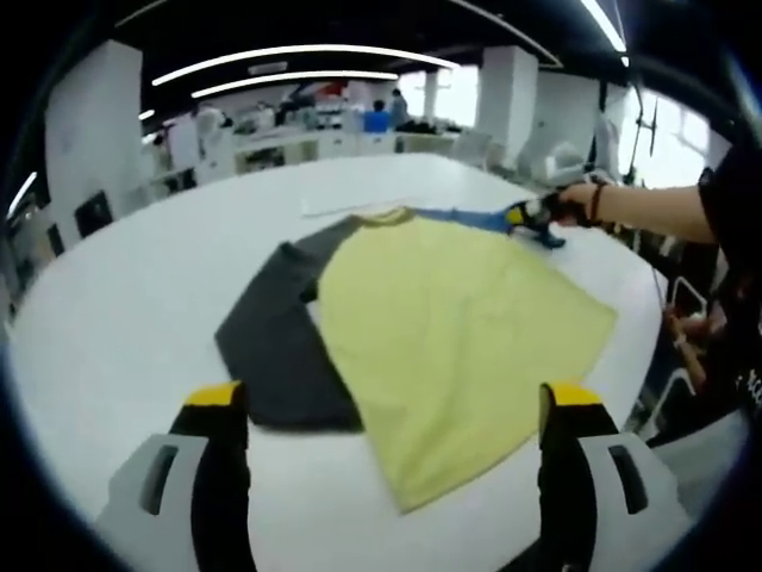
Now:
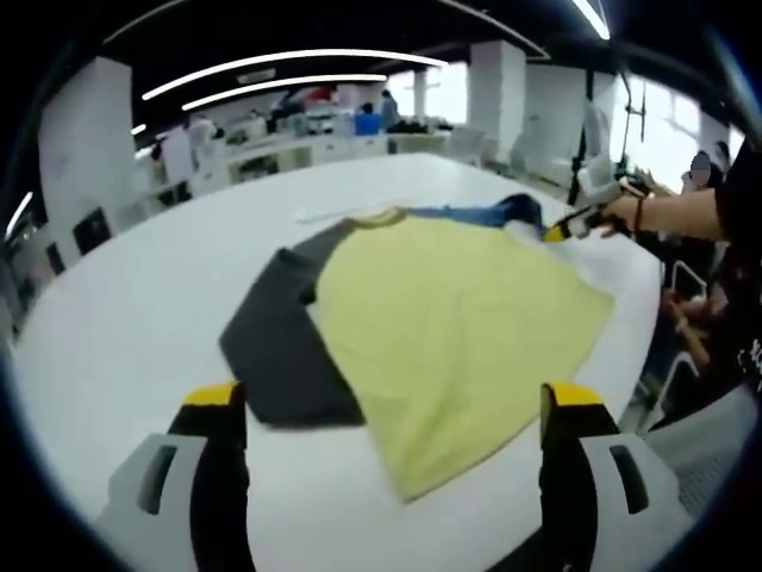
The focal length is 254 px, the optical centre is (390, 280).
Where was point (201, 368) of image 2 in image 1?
[196, 363]
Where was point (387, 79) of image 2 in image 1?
[398, 78]
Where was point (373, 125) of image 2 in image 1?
[381, 123]
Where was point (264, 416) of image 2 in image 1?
[262, 417]
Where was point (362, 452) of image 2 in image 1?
[360, 459]
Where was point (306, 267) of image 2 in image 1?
[309, 263]
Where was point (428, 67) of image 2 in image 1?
[439, 68]
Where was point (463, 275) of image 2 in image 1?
[469, 281]
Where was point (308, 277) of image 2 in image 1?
[311, 273]
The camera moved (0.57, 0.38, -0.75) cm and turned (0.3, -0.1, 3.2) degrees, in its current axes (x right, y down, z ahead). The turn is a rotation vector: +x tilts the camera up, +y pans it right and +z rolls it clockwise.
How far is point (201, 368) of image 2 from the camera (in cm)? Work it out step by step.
In image 1: (196, 363)
Lens distortion: too large to triangulate
Depth ≈ 19.9 cm
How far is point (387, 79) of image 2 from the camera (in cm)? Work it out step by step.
In image 1: (398, 78)
Lens distortion: too large to triangulate
Depth ≈ 500.3 cm
